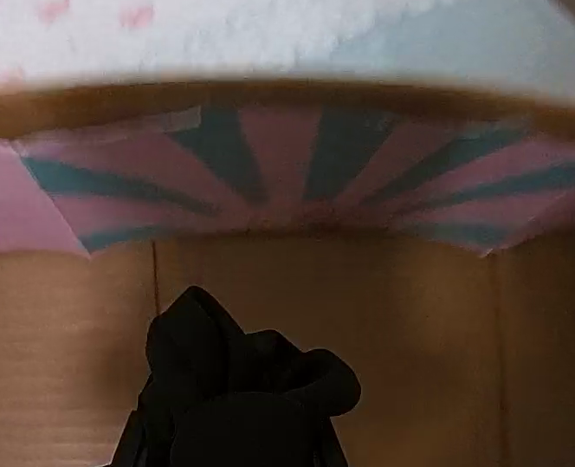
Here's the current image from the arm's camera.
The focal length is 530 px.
Could you estimate how far the open cardboard box at x=560, y=371 is from the camera (centimeters)? Answer: About 21 cm
Please verify whether the lens is less than 6 cm from the black rolled sock at x=244, y=405. (Y/N) Answer: N
what is distance between the spot at x=303, y=430 and the open cardboard box at x=560, y=371
Answer in centimeters. Answer: About 16 cm
The spot at x=209, y=19 is how far from the camera (centimeters)? Answer: About 22 cm
What's the depth of the spot at x=303, y=430 in this frame (centimeters)? Answer: About 10 cm
How much farther than the spot at x=140, y=97 is the spot at x=430, y=171 from the camera (centimeters)? Answer: About 5 cm
